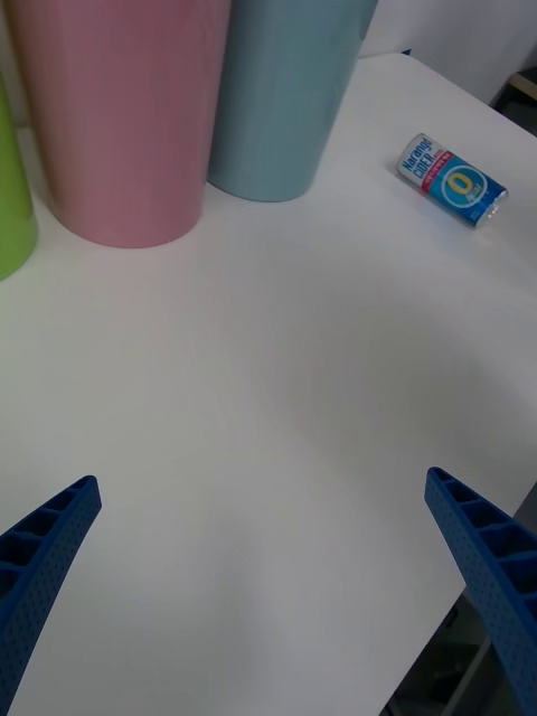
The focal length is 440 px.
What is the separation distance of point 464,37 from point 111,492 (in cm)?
105.3

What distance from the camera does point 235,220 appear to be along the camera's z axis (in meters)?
0.445

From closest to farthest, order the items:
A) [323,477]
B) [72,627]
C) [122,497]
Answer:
[72,627] < [122,497] < [323,477]

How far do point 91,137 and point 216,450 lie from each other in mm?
231

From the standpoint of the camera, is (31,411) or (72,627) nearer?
(72,627)

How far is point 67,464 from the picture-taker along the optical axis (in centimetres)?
27.8

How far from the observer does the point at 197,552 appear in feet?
0.909

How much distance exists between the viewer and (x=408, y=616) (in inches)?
11.72

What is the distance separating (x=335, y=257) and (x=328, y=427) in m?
0.190

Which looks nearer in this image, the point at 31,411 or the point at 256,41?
the point at 31,411

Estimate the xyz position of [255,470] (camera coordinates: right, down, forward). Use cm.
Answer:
(-0.8, 7.9, 31.5)

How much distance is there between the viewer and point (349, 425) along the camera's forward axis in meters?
0.356

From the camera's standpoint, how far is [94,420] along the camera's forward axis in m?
0.299

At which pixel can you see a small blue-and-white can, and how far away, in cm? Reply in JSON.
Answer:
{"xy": [454, 180], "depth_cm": 51.7}

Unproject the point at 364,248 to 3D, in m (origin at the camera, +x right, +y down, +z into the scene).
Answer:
(0.104, -0.119, 0.470)

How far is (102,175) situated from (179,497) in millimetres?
238

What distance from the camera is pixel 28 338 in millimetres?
316

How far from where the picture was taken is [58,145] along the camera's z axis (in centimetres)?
30.7
